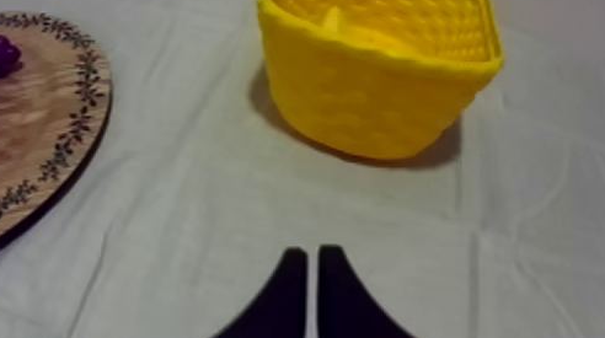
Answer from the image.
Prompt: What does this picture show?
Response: It shows a yellow basket and part of a round wooden board on a white cloth, with the dark tips of a gripper at the bottom edge.

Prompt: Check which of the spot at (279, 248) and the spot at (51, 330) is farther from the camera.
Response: The spot at (279, 248).

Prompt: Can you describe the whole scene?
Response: A bright yellow woven-looking basket with something yellow inside sits near the top of the view on a wrinkled white cloth. At the left edge is part of a round wooden board with a dark leafy border and a purple object on it. Two dark gripper fingers point in from the bottom.

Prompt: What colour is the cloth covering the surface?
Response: The cloth is white.

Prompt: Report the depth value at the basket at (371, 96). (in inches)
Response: 12.2 inches.

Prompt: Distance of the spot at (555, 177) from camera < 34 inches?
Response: Yes.

